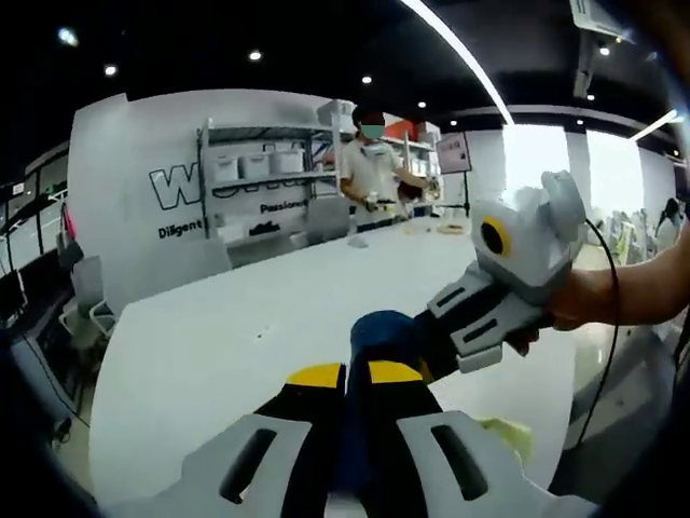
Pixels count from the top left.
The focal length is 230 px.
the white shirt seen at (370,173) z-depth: 1.5 meters
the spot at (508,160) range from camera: 4.3 meters
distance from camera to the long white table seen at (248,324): 0.5 meters
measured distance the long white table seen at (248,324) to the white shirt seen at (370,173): 1.3 meters
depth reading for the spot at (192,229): 2.1 meters
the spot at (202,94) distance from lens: 1.8 meters
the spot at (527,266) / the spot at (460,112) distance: 6.1 meters
